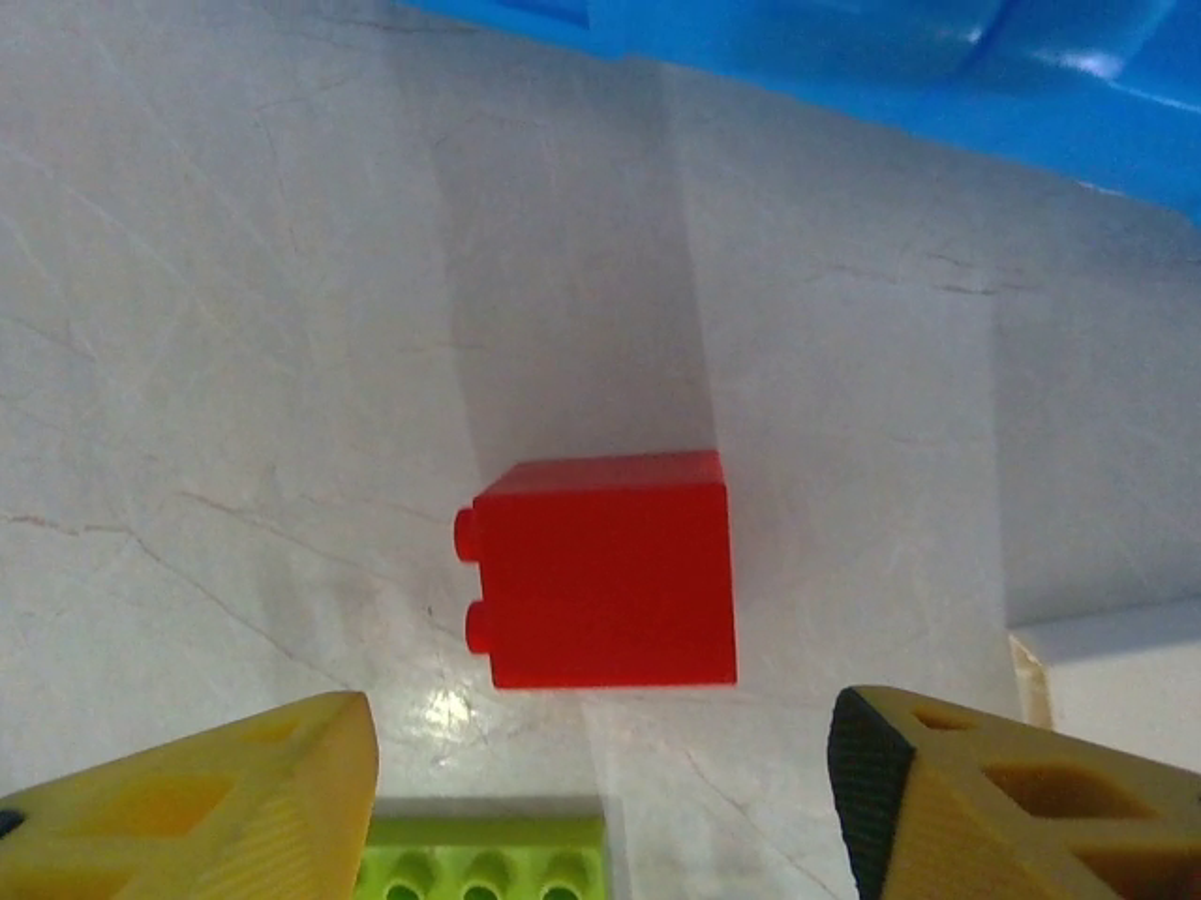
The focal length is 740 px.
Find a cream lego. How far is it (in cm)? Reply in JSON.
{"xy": [1108, 666], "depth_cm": 11.9}
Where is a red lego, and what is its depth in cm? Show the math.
Position in the image: (601, 572)
Endpoints: (481, 583), (730, 566)
Span in the image = √((730 − 481)² + (583 − 566)²) = 250 px
Physical span ≈ 3.8 cm
Depth = focal length × physical span / span in the image = 740 × 3.8 / 250 = 11.2 cm
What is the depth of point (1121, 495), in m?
0.129
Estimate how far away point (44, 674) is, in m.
0.165
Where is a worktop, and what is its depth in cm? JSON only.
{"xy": [226, 338], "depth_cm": 14.6}
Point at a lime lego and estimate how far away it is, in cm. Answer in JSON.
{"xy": [488, 848], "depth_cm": 14.9}
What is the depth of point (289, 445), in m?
0.148
